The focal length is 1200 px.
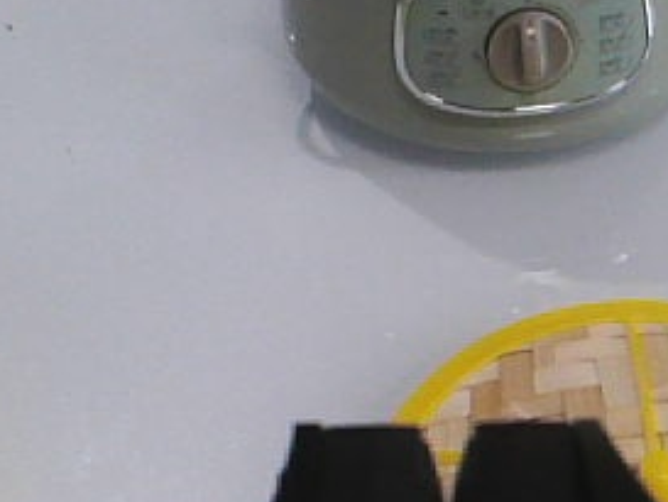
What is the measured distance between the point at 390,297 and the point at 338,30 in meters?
0.13

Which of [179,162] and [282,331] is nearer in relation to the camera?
[282,331]

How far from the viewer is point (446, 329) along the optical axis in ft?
1.77

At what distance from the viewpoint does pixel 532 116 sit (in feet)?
1.86

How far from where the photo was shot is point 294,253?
1.919 feet

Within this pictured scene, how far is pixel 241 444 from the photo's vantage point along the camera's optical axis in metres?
0.51

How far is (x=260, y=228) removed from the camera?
601 millimetres

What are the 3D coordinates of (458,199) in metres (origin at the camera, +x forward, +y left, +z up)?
(0.601, -0.063, 0.026)

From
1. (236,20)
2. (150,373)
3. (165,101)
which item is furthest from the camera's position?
(236,20)

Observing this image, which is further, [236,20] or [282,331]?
[236,20]

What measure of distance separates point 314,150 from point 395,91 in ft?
0.25

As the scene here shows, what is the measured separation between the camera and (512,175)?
0.61 meters

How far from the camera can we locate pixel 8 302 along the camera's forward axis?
0.58m

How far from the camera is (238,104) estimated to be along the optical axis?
67.8cm

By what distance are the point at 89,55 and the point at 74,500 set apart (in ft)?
1.06

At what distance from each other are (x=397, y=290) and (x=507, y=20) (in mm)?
134

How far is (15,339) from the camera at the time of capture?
1.842 ft

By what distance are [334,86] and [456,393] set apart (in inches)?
7.81

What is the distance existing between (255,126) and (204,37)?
99 mm

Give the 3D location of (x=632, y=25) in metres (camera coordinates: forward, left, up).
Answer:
(0.544, -0.138, 0.104)

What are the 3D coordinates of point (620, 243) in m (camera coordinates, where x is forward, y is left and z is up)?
(0.566, -0.136, 0.003)

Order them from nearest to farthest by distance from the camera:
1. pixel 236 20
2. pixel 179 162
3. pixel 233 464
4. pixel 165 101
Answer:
pixel 233 464, pixel 179 162, pixel 165 101, pixel 236 20

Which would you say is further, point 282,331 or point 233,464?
point 282,331
